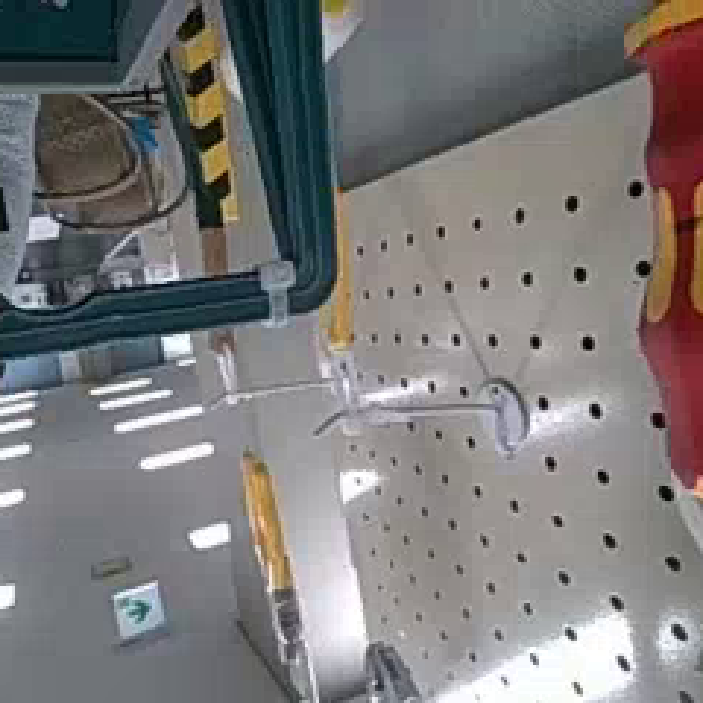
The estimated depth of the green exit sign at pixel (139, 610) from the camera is 318.1 centimeters.
